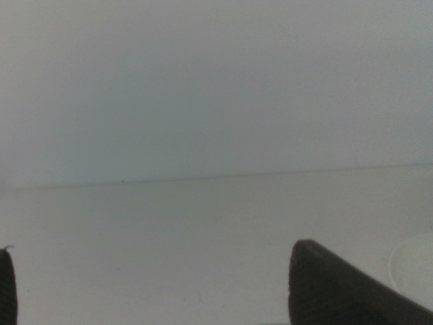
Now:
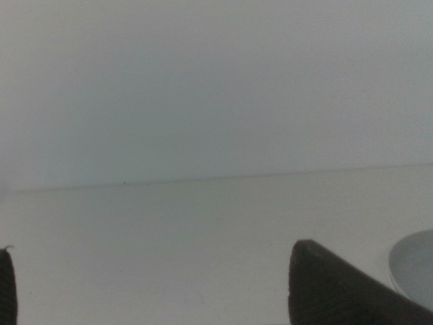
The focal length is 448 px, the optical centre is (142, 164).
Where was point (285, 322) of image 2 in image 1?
[285, 321]
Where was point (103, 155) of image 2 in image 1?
[103, 153]
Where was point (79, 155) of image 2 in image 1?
[79, 153]
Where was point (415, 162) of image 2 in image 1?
[418, 162]
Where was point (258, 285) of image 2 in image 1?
[260, 286]
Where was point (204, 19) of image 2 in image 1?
[206, 15]
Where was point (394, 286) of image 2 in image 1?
[399, 287]
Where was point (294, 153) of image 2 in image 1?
[296, 152]
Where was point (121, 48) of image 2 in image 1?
[122, 44]
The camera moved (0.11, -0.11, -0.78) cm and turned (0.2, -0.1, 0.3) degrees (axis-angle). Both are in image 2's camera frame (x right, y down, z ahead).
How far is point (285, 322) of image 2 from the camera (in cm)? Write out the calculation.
Same point in image 1: (285, 321)
Lens distortion: small
Corrected for the turn = (285, 321) rotated by (-0.2, 0.1, -0.3) degrees = (287, 322)
Disparity in x = 287 − 285 = 2 px, too small to triangulate
Depth by eye ≈ 37.4 cm
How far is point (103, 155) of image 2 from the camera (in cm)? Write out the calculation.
Same point in image 1: (103, 153)
Lens distortion: small
Corrected for the turn = (103, 153) rotated by (-0.2, 0.1, -0.3) degrees = (104, 155)
Disparity in x = 104 − 103 = 1 px, too small to triangulate
Depth by eye ≈ 64.5 cm
